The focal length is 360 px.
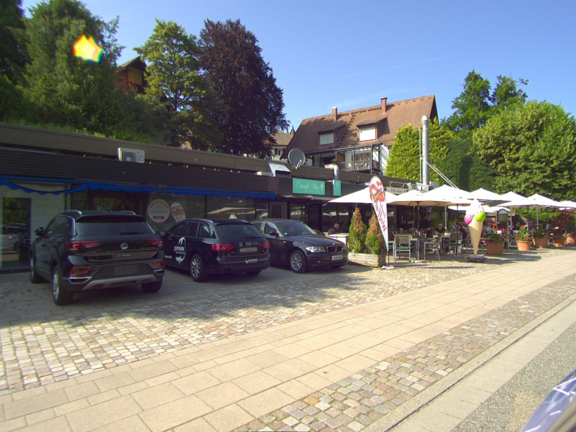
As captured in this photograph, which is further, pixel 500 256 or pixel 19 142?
pixel 500 256

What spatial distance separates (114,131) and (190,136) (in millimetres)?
11498

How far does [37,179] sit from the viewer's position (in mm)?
9216

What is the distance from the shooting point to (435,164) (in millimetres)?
28258

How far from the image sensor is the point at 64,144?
12423 mm

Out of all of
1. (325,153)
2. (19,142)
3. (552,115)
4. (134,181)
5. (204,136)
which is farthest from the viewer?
(325,153)

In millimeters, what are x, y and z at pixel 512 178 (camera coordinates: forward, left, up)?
(27845, -17148, 2794)

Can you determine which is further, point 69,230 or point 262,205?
point 262,205

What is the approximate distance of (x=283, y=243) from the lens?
10.2 meters

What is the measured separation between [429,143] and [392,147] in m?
3.26

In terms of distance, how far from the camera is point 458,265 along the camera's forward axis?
10.7 m

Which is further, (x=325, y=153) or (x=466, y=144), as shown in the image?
(x=325, y=153)

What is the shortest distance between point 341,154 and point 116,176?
3393cm

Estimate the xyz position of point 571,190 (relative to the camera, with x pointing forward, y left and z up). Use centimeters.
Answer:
(2618, -2026, 179)

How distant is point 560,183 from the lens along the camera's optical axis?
1027 inches

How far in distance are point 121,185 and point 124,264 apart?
17.8 feet

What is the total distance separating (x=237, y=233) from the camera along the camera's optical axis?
29.2ft

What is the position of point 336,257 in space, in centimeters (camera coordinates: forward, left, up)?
(960, -129, -105)

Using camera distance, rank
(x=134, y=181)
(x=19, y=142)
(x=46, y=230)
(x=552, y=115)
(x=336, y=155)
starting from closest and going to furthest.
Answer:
(x=46, y=230) < (x=134, y=181) < (x=19, y=142) < (x=552, y=115) < (x=336, y=155)

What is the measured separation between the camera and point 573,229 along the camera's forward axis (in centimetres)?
2039

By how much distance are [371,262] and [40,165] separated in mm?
9525

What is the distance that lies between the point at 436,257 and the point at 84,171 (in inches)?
466

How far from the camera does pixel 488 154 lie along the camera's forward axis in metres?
28.8
